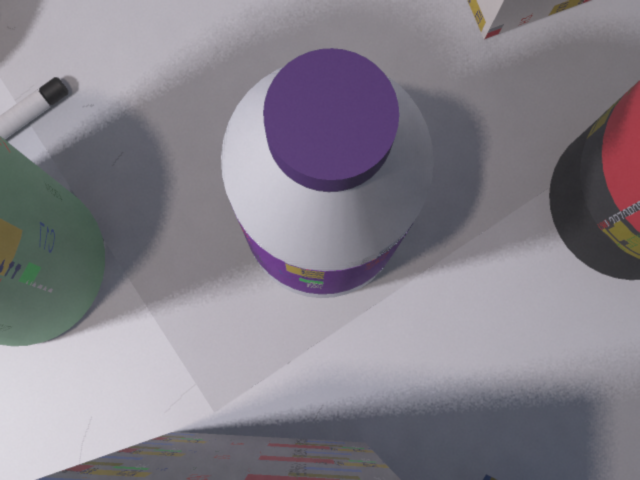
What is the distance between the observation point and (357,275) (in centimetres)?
28.0

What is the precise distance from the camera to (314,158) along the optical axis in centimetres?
20.2

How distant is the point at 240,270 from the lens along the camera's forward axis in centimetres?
33.7

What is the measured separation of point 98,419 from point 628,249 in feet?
0.622

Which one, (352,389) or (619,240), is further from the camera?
(352,389)

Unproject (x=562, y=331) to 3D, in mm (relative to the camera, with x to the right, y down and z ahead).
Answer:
(88, 33, 335)

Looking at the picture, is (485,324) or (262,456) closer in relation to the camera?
(262,456)

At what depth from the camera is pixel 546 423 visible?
330mm

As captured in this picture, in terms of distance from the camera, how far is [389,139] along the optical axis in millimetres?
203

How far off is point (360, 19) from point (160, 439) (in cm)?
17.2

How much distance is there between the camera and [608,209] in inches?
11.22

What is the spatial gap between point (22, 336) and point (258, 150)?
12.1 cm

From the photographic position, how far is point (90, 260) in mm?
309

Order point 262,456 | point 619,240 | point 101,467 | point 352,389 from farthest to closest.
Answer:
point 352,389 → point 619,240 → point 262,456 → point 101,467

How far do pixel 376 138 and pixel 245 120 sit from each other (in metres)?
0.046

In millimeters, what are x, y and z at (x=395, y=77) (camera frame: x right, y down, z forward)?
(28, -61, 349)

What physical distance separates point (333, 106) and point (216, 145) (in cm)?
14.6

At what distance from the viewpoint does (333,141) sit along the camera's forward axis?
20.3 centimetres

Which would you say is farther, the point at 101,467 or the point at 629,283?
the point at 629,283

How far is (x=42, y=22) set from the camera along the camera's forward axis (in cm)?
35.0

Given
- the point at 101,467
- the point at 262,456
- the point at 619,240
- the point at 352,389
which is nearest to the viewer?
the point at 101,467

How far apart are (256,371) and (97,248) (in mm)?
71

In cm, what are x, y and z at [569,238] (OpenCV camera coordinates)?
(8.9, -0.1, 33.2)
